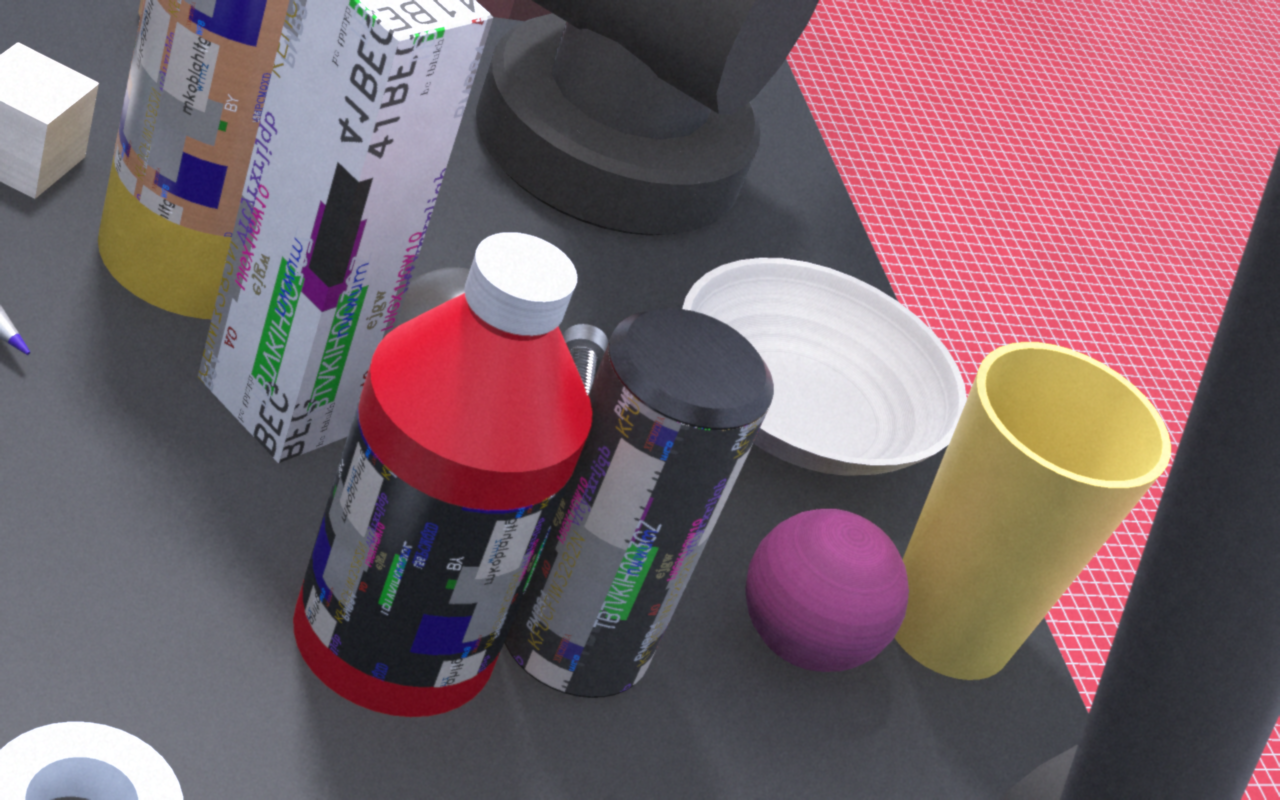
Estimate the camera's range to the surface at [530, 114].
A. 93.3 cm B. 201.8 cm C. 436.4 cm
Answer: A. 93.3 cm
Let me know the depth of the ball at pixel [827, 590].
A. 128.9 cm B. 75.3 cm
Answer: B. 75.3 cm
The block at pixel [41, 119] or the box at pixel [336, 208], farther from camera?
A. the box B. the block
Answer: B. the block
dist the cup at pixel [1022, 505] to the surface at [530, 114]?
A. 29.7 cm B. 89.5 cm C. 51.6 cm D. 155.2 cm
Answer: A. 29.7 cm
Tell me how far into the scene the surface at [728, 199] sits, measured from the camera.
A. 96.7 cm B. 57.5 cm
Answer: A. 96.7 cm
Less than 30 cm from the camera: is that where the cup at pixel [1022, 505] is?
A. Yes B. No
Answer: B. No
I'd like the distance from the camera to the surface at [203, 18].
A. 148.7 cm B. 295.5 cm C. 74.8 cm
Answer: C. 74.8 cm
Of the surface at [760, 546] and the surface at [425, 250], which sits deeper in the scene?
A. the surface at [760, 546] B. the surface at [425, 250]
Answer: B. the surface at [425, 250]
